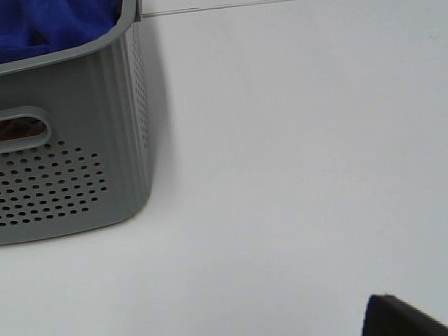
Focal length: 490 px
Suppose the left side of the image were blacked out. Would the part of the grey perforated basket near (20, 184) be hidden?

yes

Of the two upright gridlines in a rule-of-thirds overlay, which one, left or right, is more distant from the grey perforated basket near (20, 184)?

right

